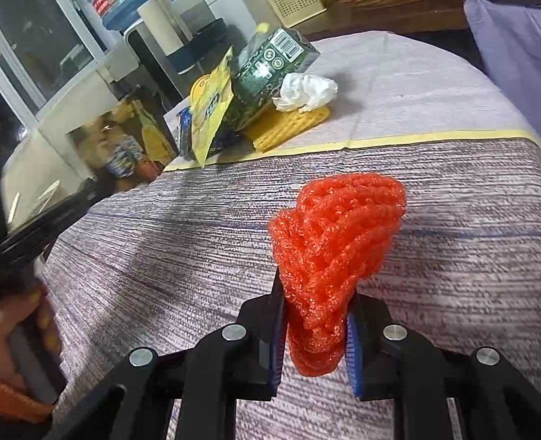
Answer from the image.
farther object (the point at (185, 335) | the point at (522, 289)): the point at (185, 335)
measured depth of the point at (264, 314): 94 millimetres
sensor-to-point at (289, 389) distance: 149 millimetres
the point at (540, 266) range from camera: 109 millimetres
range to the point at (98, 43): 884 millimetres
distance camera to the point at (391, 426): 110 millimetres
